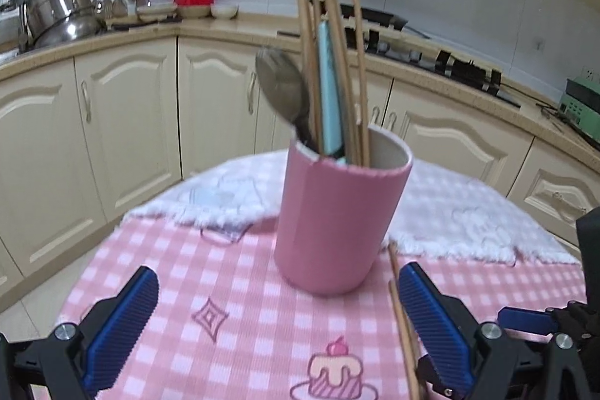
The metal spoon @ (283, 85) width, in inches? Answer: 0.9 inches
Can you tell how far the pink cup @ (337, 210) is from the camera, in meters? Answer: 0.169 meters
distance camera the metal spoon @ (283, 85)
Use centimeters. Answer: 16.5 centimeters
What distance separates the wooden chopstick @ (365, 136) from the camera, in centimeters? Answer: 21.2 centimeters
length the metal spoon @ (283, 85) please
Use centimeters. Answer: 6.7 centimeters
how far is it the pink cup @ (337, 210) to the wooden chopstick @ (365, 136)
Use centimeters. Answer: 7.3 centimeters
